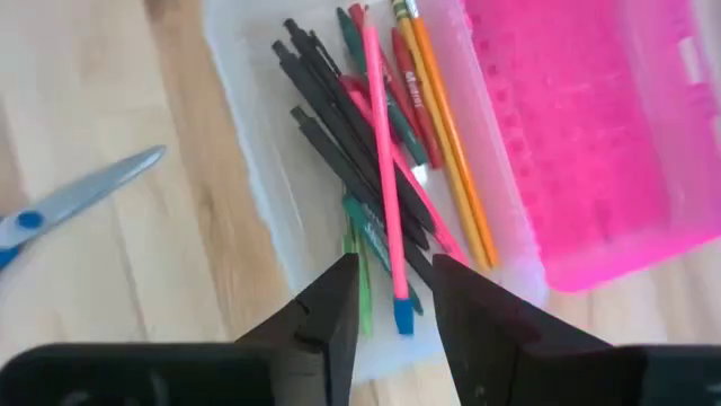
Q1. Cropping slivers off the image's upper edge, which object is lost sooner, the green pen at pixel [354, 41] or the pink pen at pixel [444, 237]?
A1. the green pen

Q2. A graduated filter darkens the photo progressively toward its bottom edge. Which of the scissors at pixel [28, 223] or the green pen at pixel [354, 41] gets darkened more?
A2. the scissors

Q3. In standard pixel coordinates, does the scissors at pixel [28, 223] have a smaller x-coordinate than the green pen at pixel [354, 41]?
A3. yes

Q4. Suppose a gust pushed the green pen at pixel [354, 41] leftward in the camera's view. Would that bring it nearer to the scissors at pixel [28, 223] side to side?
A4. yes

